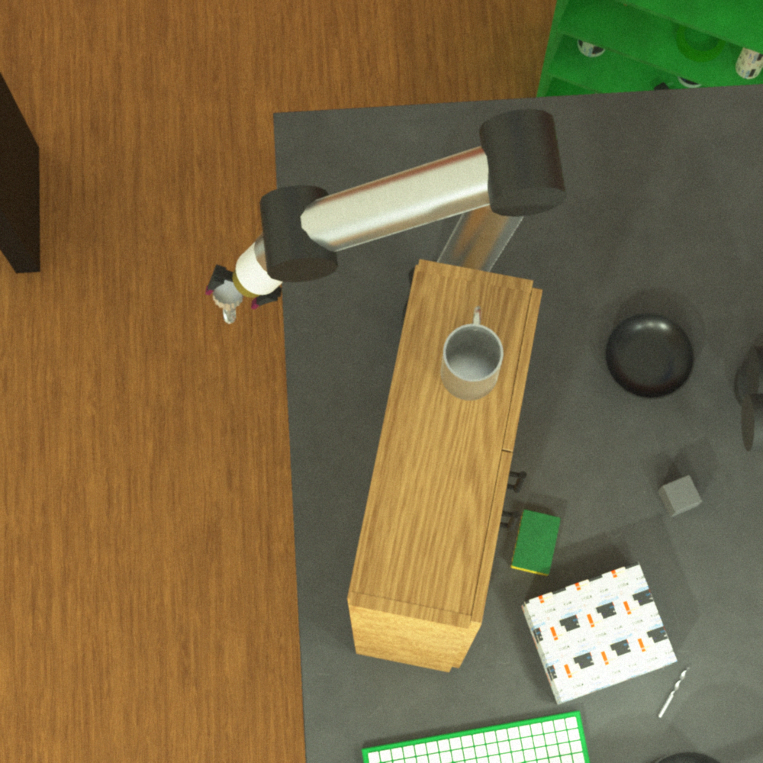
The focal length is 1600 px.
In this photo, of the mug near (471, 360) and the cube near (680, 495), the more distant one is the cube.
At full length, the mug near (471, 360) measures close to 0.12 meters.
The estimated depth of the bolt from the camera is 2.48 meters.
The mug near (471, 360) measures 0.08 meters across.
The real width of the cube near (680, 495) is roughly 0.06 meters.
